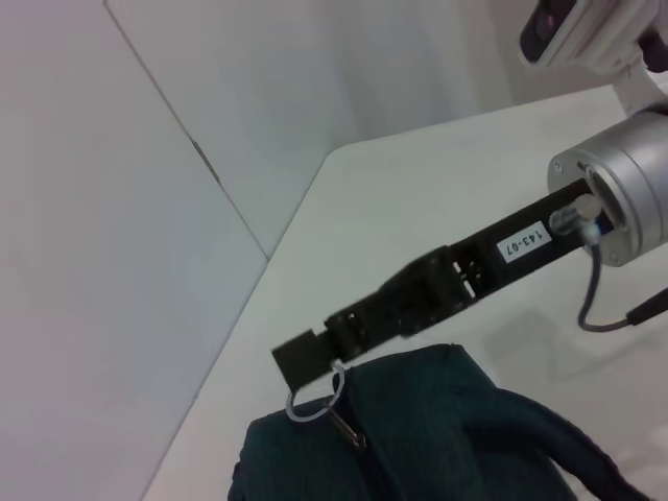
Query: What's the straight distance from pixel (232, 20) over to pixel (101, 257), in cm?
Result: 29.6 cm
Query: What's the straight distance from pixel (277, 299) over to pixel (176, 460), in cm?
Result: 16.8 cm
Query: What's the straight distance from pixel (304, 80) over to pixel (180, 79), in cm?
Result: 21.3 cm
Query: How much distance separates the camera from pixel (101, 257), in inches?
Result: 18.4 in
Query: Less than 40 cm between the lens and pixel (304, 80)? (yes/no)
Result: No
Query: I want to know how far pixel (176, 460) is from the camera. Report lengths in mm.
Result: 493 mm
